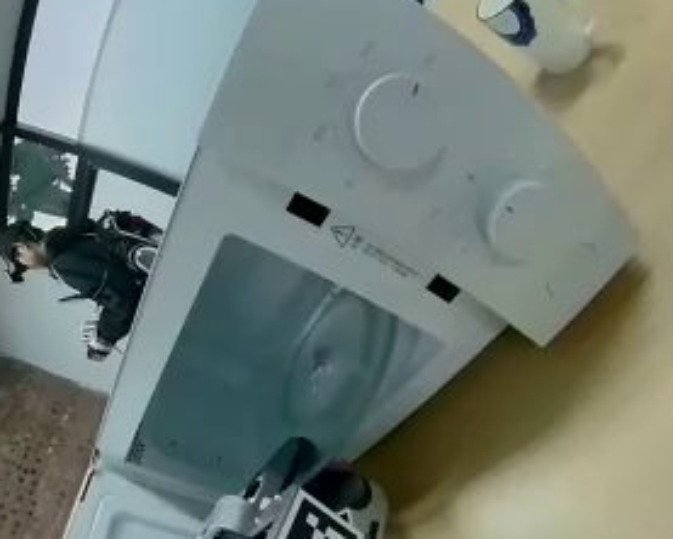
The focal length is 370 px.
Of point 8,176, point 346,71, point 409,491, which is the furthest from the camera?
point 8,176

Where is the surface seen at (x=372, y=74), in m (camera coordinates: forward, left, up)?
(0.156, -0.018, 0.079)

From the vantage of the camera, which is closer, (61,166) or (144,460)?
(144,460)

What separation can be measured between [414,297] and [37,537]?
315.7cm

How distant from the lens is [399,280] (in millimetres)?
243

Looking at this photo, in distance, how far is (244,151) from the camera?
6.41 inches

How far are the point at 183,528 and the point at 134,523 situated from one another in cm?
5.2

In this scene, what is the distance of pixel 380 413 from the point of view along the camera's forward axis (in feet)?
0.983

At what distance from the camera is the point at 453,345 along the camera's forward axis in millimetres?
272

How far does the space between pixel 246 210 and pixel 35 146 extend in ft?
10.596

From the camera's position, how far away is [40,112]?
7.345ft

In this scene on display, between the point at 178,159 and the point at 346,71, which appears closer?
the point at 346,71

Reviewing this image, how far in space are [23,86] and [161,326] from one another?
3.221 m

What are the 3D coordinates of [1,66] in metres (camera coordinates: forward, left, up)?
(1.938, 2.182, 1.713)

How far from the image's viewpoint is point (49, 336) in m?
2.666

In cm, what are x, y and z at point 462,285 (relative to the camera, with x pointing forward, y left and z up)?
(21.2, -6.9, -0.7)

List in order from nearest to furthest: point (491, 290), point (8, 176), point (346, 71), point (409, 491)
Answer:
point (346, 71) < point (491, 290) < point (409, 491) < point (8, 176)

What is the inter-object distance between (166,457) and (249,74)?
1.198 ft

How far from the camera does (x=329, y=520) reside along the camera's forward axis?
0.188m

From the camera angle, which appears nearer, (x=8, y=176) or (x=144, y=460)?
(x=144, y=460)

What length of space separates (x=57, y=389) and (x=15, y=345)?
646 millimetres

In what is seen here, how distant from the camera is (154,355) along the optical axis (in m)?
0.239

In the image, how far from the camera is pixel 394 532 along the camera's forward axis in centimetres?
26.0
